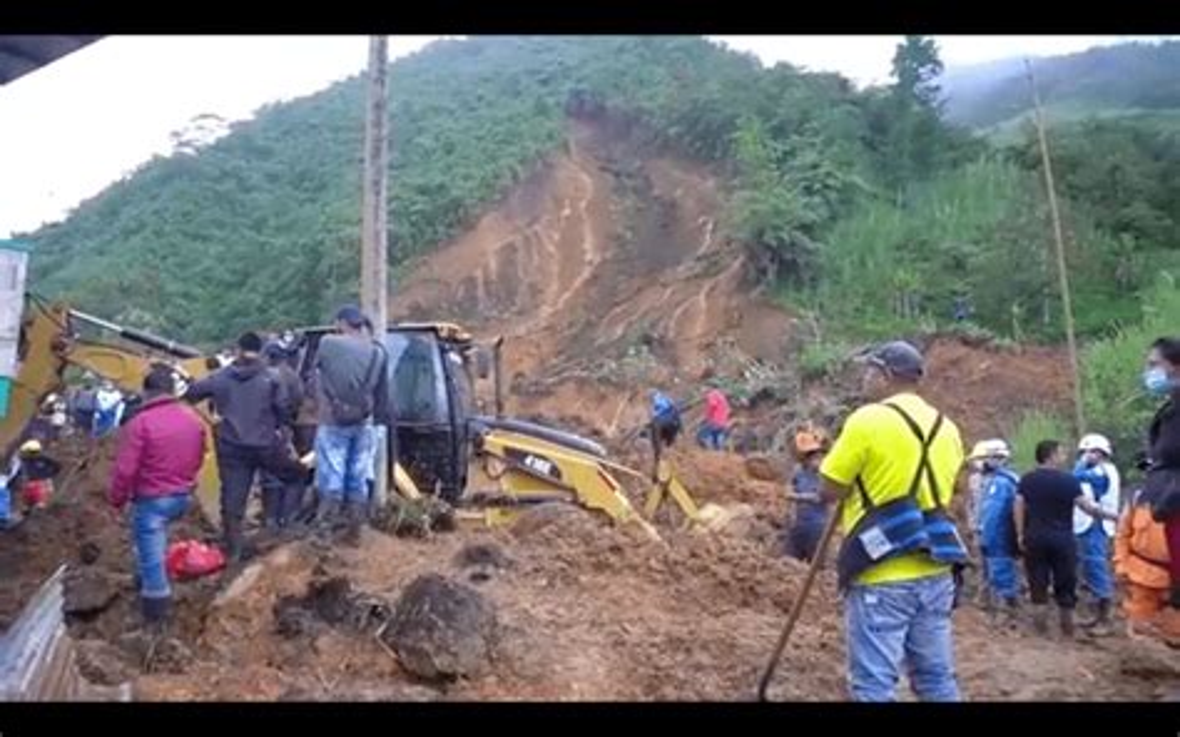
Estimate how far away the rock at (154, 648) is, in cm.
742.0
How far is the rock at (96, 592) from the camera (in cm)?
846.1
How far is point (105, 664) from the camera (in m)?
7.05
